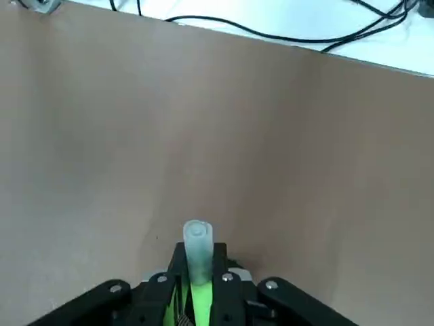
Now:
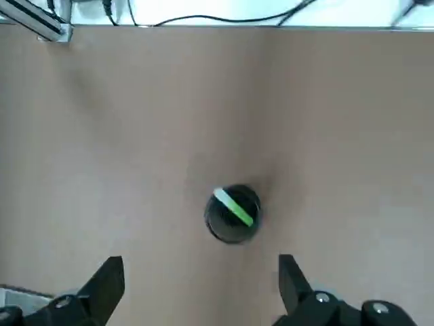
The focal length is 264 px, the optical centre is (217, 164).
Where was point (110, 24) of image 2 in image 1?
[109, 8]
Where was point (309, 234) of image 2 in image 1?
out of view
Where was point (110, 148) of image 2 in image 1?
[48, 156]
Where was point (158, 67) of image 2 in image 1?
[152, 66]
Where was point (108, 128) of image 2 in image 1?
[56, 127]
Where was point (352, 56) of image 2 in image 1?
[424, 106]
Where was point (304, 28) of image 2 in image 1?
[357, 61]
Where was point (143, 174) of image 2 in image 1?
[81, 206]
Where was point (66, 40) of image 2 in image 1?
[45, 11]
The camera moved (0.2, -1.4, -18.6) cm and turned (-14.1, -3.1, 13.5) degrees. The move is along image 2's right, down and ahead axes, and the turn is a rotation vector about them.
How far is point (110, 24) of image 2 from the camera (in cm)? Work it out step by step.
Same point in image 1: (109, 8)
Lens distortion: small
With the camera's turn undone = (109, 8) rotated by (14.1, 3.1, -13.5) degrees = (60, -54)
Disparity in y = -54 - 24 = -78 px
Pixels from centre = -54 - 164 = -218 px
Depth = (focal length * move down - pixels from centre * move ahead) / disparity = (264 * (-1.4) - (-218) * (-18.6)) / (-78) = (-369.6 - 4054.8) / (-78) = -4424.4 / (-78) = 56.7 cm
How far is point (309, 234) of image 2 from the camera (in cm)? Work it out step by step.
Same point in image 1: out of view, so can't triangulate
Depth by eye: about 47.8 cm
